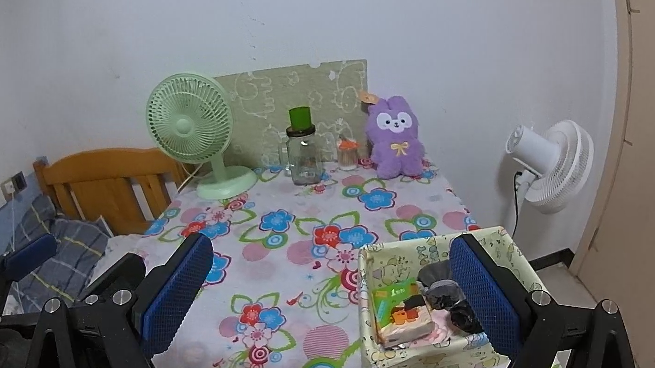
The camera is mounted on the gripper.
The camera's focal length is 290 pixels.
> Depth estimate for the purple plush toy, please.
It's roughly 27.0 in from the lens.
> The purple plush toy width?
4.7 in or so.
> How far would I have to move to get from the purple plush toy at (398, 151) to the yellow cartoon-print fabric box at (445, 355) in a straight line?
roughly 20.9 in
